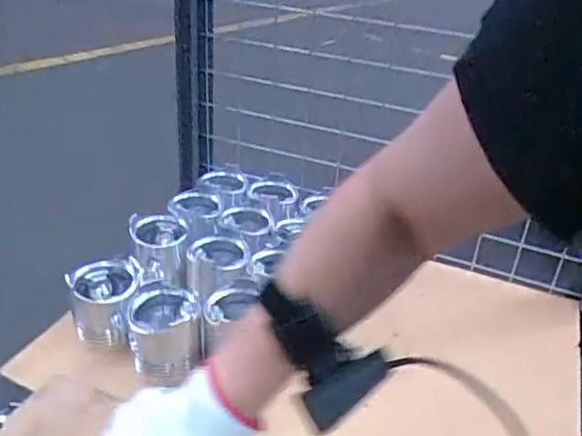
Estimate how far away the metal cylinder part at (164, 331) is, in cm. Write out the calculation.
Opposite edges: (165, 287), (165, 386)
Real size ≈ 12.1 cm
Apparent size = 386 - 287 = 99 px
Focal length ≈ 590 px
Depth = focal length × real size / apparent size = 590 × 12.1 / 99 = 72.1 cm
